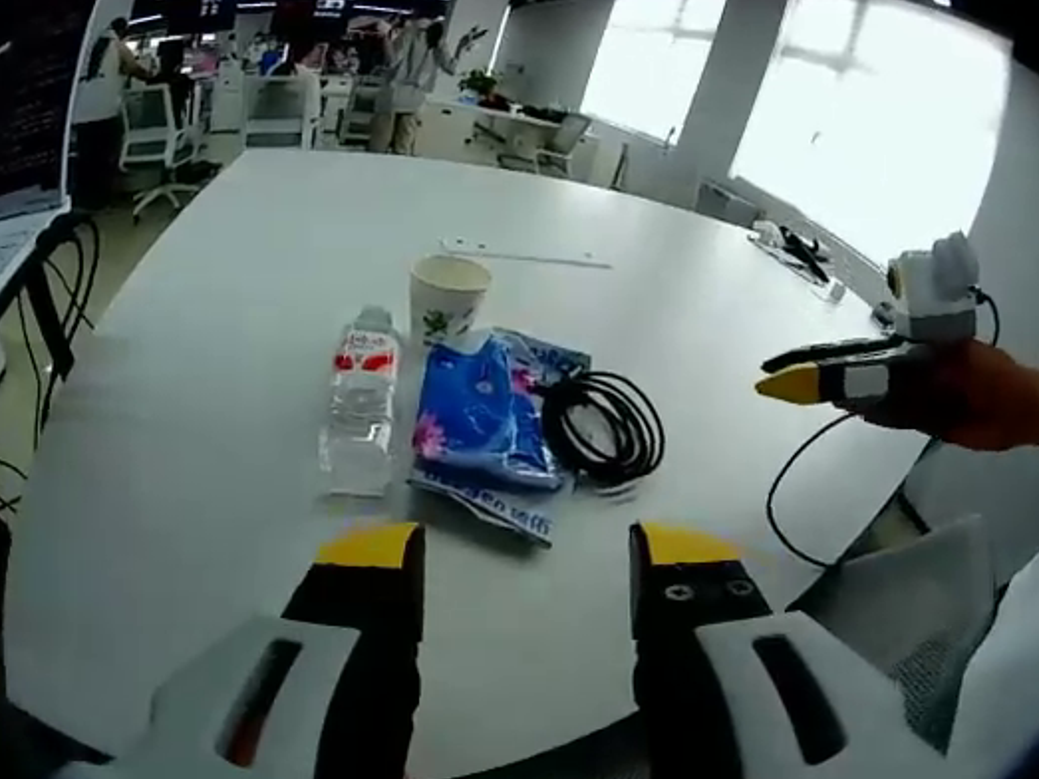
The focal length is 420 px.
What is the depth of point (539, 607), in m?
0.22
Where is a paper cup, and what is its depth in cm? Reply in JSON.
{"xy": [449, 309], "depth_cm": 35.3}
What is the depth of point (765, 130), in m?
2.36
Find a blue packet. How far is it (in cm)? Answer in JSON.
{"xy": [477, 428], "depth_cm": 28.7}
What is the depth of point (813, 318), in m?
0.88
